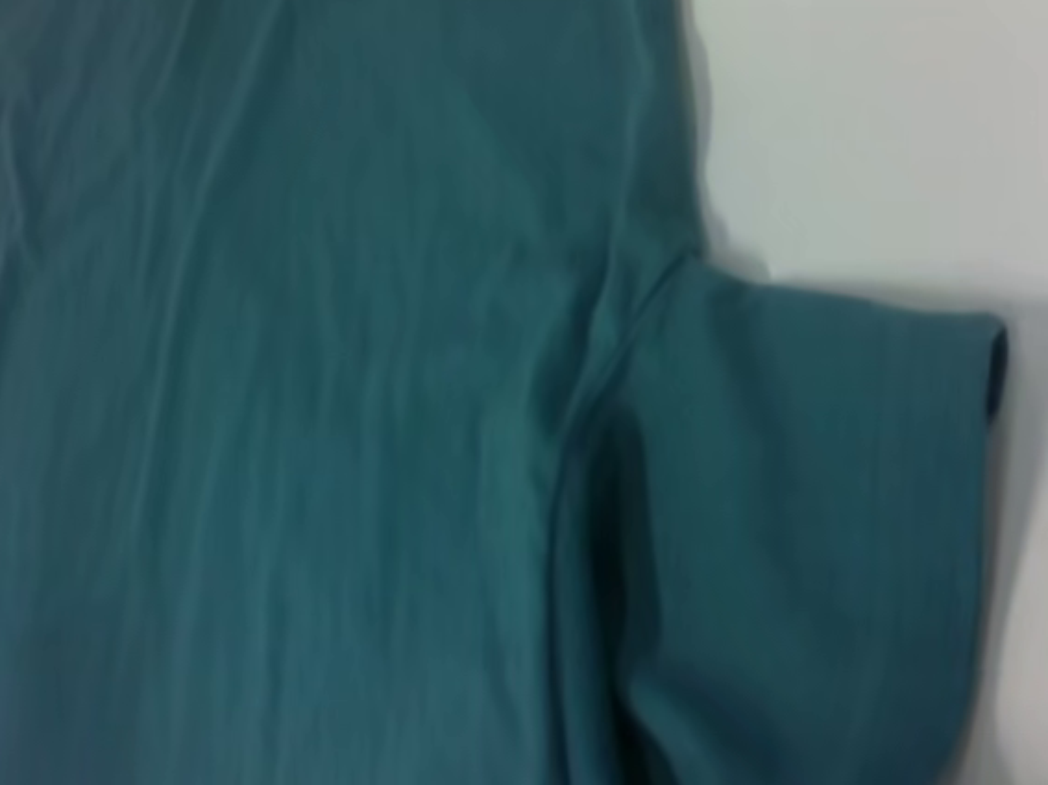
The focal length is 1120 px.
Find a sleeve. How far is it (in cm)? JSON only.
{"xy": [782, 470], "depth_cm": 23.8}
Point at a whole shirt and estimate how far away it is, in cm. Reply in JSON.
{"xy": [352, 486], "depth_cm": 34.0}
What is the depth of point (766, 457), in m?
0.242
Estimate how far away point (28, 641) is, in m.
0.464
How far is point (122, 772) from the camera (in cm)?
39.1
